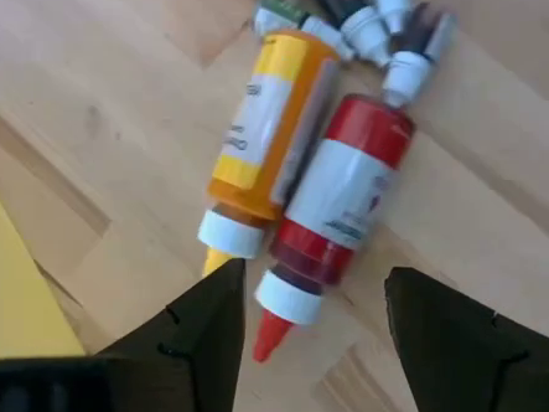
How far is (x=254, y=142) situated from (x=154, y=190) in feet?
0.22

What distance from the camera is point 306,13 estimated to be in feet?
0.59

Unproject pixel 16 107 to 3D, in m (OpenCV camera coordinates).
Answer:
(-0.135, -0.052, 0.213)

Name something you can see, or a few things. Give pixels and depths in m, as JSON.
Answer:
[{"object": "red squeeze bottle", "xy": [337, 197], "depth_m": 0.158}]

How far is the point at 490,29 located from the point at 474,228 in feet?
0.30

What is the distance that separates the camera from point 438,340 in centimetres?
7.7

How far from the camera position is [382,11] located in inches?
6.91

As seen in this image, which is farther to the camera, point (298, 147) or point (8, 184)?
point (8, 184)

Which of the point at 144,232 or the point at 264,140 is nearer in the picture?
the point at 264,140

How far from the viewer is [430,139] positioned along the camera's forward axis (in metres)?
0.18

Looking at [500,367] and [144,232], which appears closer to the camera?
[500,367]

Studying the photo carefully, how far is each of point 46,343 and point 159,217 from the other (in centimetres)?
8.9

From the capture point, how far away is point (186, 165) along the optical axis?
7.87 inches

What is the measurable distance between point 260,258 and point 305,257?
0.04 m

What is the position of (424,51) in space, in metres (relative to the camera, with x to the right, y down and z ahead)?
(0.064, -0.066, 0.170)

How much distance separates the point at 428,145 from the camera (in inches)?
7.27

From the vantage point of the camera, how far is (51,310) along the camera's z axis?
0.21m

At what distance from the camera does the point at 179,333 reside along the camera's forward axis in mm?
65
